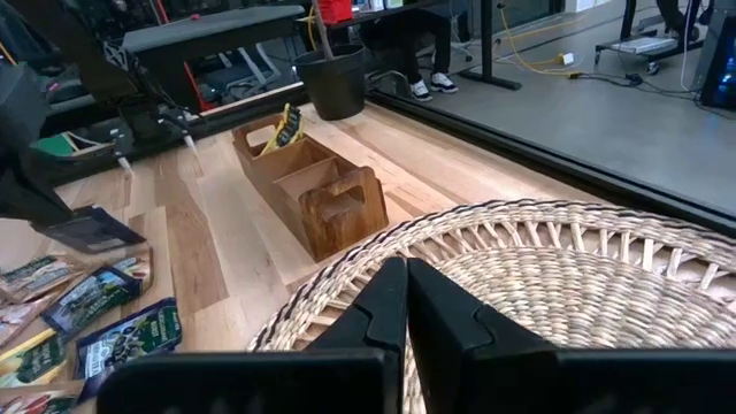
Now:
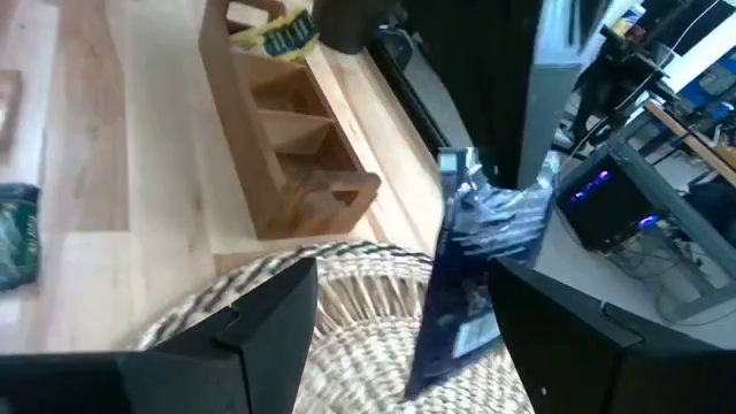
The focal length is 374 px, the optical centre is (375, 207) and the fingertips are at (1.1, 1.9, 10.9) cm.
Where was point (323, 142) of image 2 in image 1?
[338, 175]
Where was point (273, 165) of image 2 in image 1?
[296, 208]
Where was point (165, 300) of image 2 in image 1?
[260, 323]
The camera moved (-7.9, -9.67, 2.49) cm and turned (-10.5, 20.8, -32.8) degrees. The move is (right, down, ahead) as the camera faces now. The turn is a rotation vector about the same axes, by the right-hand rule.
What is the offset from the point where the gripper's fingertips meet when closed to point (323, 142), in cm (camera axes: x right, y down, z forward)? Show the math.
In image 1: (338, 175)
Lens distortion: small
Corrected for the turn = (338, 175) rotated by (10.5, -20.8, 32.8) degrees = (242, 42)
Parallax in y = 42 - 142 = -100 px
Pixels from centre = 42 - 207 = -165 px
Depth = (focal length * move down - pixels from centre * move ahead) / parallax = (374 * (-9.67) - (-165) * 2.49) / (-100) = (-3616.58 - (-410.85)) / (-100) = -3205.73 / (-100) = 32.1 cm
Right of the camera = (x - centre x) * depth / focal length = (323 - 375) * 32.1 / 374 = -4.5 cm
Down from the camera = (y - centre y) * depth / focal length = (142 - 207) * 32.1 / 374 = -5.6 cm
From the fingertips = (right, down, depth) - fingertips = (-4.5, -5.6, 32.1) - (1.1, 1.9, 10.9) = (-5.6, -7.5, 21.2) cm
Would the fingertips close on that exact spot? no
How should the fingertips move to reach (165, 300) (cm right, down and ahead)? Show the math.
In image 1: (260, 323)
Lens distortion: small
Corrected for the turn = (260, 323) rotated by (10.5, -20.8, 32.8) degrees = (59, 133)
Parallax in y = 133 - 300 = -167 px
Pixels from centre = 133 - 207 = -74 px
Depth = (focal length * move down - pixels from centre * move ahead) / parallax = (374 * (-9.67) - (-74) * 2.49) / (-167) = (-3616.58 - (-184.26)) / (-167) = -3432.32 / (-167) = 20.6 cm
Right of the camera: about -11.7 cm
Down from the camera: about 5.2 cm
From the fingertips = (right, down, depth) - fingertips = (-11.7, 5.2, 20.6) - (1.1, 1.9, 10.9) = (-12.8, 3.3, 9.7) cm
Would the fingertips close on that exact spot? no
